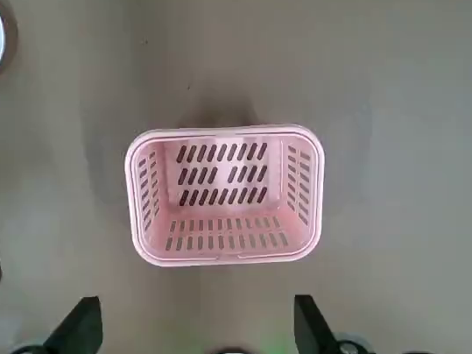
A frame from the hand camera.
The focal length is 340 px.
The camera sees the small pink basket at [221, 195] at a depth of 0.63 meters.
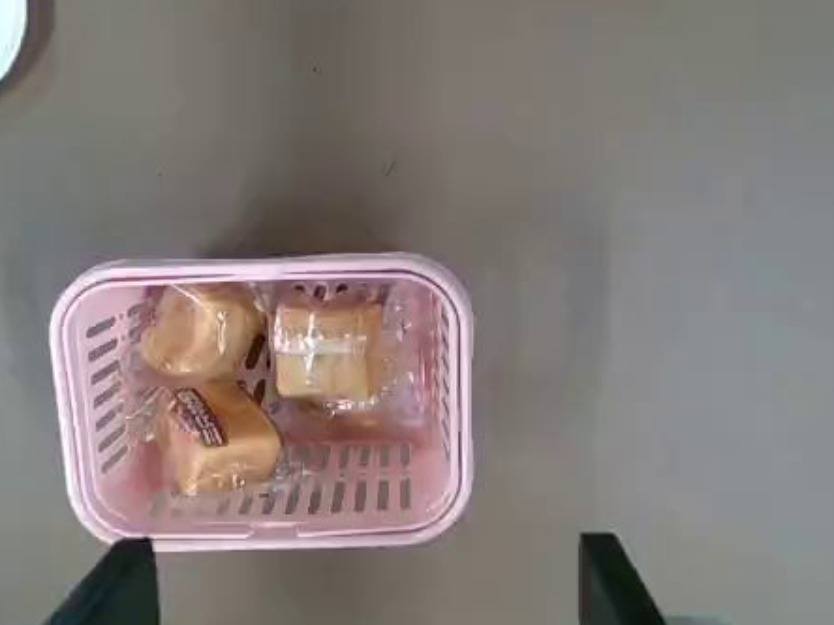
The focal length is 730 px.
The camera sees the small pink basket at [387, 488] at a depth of 0.56 meters.
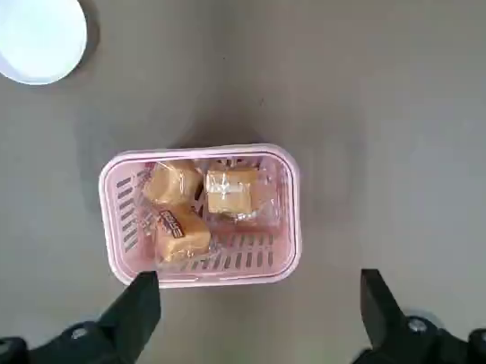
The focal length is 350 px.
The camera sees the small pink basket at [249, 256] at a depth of 0.56 meters.
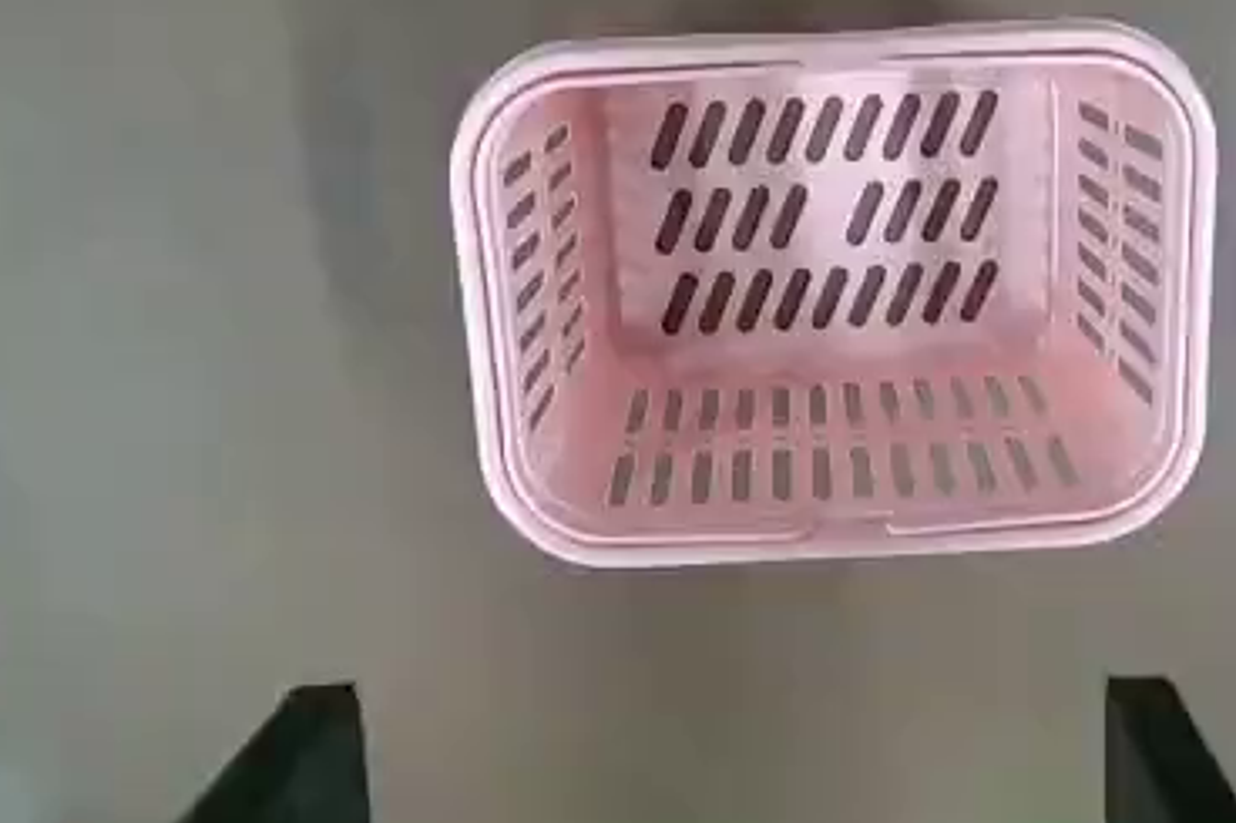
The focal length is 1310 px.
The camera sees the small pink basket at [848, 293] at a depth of 0.63 meters.
